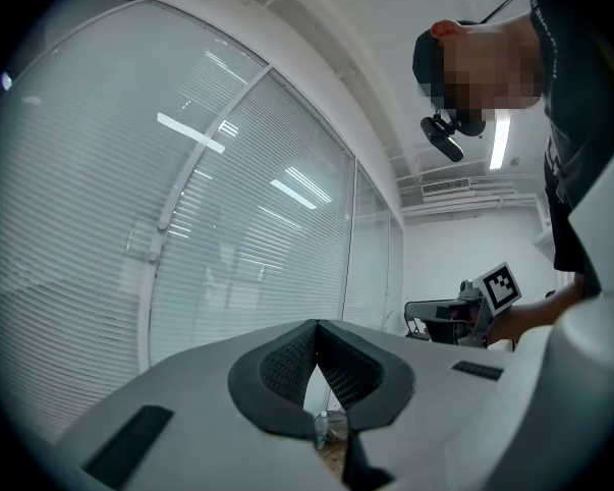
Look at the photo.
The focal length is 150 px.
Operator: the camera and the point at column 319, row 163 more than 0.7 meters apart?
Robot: Yes.
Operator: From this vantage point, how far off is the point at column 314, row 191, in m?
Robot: Approx. 0.945 meters.
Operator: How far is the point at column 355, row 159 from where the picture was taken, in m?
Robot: Approx. 1.458 meters.
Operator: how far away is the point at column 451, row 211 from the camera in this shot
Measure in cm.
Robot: Approx. 271.4 centimeters.
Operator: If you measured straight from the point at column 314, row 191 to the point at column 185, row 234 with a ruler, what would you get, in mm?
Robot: Approx. 740 millimeters.
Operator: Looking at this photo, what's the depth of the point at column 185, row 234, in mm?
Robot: Approx. 455 millimeters.
